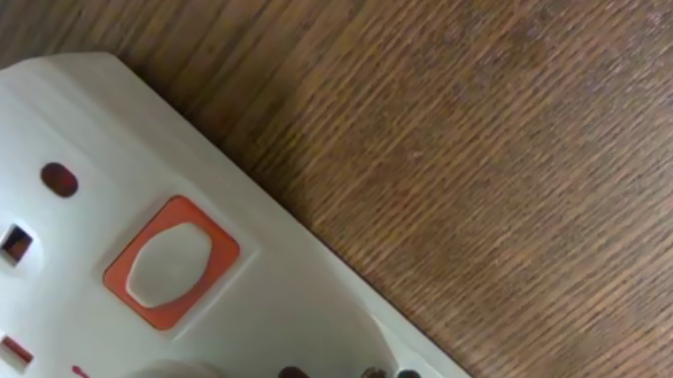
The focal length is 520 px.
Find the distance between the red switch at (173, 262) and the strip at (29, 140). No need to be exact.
Approx. 33 millimetres.

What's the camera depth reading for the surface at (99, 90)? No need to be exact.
Approx. 99 millimetres.

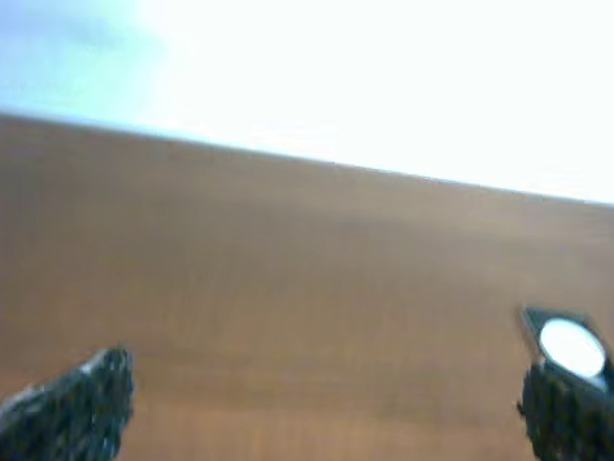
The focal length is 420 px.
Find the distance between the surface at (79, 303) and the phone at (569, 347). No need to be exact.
Approx. 448 millimetres.

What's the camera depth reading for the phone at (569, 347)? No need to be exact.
Approx. 386 millimetres.

